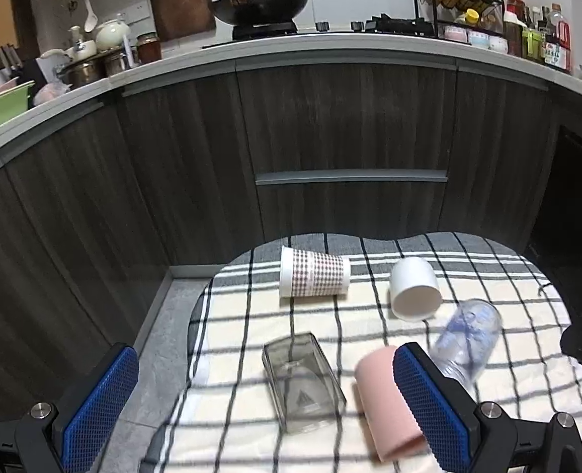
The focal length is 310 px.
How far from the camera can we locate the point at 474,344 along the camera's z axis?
27.1 cm

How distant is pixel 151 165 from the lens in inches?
34.73

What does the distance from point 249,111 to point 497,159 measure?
770 mm

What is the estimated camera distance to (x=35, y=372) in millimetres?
426

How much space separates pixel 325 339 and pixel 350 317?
0.162 ft

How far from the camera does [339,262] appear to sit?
1.353ft

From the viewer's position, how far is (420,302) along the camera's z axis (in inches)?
14.28

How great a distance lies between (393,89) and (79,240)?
34.98 inches

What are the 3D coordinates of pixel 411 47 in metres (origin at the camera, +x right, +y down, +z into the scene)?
(0.310, -0.478, 0.630)

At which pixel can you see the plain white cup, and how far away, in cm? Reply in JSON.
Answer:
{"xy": [415, 289], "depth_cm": 35.2}

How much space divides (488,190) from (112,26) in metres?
1.559

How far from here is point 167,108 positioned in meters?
0.776

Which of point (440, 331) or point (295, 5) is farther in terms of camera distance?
point (295, 5)

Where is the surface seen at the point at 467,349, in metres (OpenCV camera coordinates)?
(0.186, 0.113, 0.268)

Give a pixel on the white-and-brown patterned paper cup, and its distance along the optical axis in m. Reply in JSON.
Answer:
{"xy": [314, 272], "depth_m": 0.402}

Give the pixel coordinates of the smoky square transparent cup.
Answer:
[302,387]

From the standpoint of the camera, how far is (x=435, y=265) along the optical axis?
465mm

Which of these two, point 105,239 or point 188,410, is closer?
point 188,410

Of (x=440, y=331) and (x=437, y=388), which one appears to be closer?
(x=437, y=388)

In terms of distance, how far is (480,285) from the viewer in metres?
0.419
